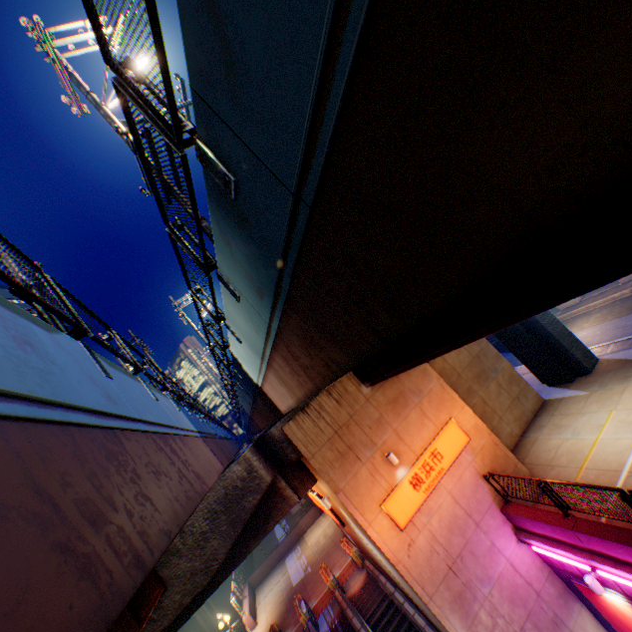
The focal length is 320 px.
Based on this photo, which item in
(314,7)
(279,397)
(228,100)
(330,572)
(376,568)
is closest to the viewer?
(314,7)

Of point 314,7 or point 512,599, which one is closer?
point 314,7

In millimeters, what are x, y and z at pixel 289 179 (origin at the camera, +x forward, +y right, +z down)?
(2256, -186, -959)

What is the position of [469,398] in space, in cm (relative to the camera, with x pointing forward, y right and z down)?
(1691, 813, 438)

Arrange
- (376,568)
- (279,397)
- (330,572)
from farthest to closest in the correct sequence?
(330,572), (376,568), (279,397)

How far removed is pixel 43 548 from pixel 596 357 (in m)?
23.1

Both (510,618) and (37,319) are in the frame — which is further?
(510,618)

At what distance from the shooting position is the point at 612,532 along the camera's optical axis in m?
8.59

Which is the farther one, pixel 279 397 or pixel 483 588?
pixel 483 588

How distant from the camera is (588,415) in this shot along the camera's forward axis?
46.8 feet

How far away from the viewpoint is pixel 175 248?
20.0 ft

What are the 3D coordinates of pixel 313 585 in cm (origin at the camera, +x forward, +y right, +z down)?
(1953, -15, 1658)

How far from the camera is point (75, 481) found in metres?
1.83

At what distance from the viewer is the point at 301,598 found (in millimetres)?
17318

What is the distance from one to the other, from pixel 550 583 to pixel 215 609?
42.5 metres

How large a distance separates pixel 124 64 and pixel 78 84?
6.12m

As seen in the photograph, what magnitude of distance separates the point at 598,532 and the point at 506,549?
4.00 meters

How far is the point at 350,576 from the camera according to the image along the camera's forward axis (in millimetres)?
17470

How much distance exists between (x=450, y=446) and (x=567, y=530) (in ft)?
13.2

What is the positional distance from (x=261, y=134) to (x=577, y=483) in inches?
472

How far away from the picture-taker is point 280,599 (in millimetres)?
21106

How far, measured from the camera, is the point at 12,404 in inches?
71.0

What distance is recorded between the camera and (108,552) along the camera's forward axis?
5.37 feet
